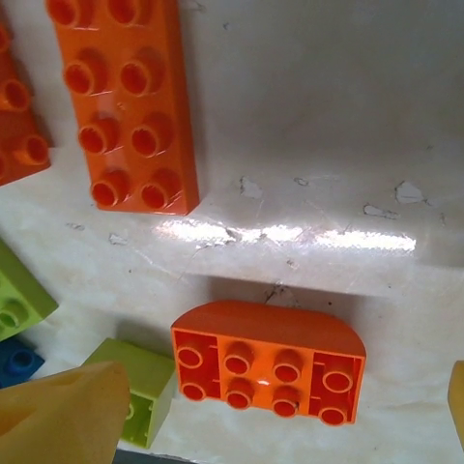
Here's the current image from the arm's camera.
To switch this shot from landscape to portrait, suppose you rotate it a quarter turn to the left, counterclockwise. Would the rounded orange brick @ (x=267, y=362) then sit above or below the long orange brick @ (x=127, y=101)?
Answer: above
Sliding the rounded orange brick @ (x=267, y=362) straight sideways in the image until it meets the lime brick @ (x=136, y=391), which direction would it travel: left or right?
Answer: left
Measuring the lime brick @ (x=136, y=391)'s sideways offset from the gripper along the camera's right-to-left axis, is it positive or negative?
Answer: positive
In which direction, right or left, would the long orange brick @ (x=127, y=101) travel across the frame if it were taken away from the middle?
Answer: left
